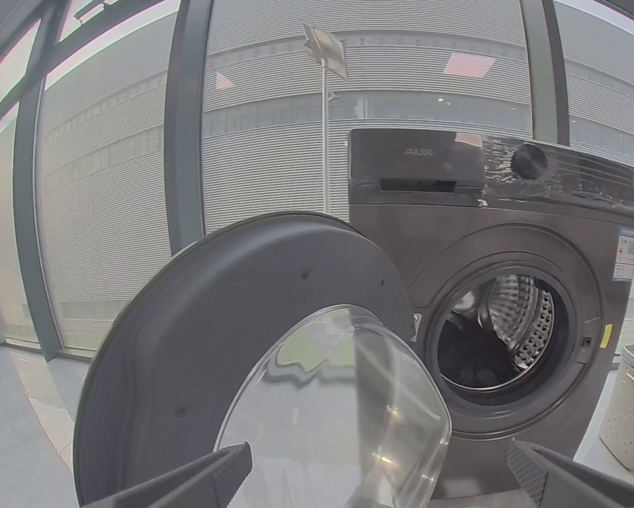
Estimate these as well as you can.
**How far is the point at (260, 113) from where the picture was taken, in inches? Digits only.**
45.4

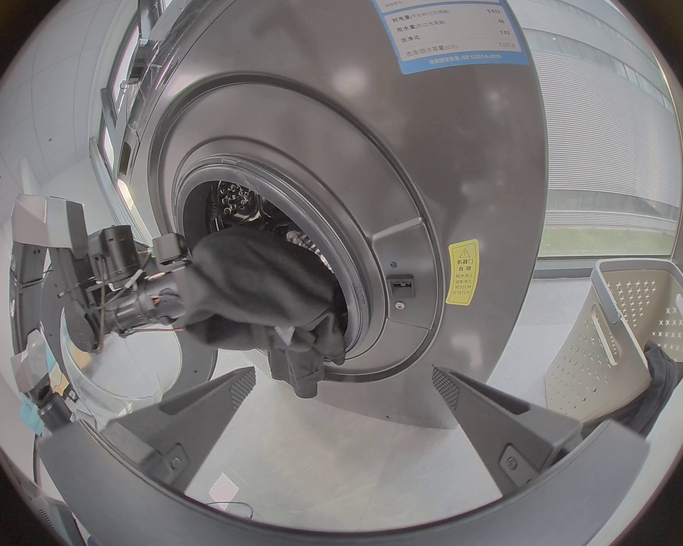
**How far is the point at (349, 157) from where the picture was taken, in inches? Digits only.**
4.2

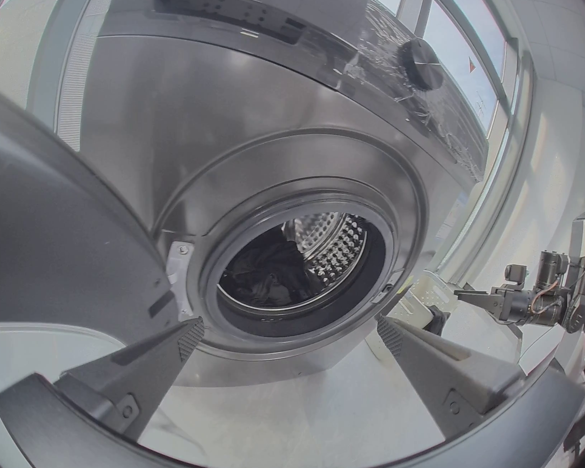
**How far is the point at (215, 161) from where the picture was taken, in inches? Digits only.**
5.6

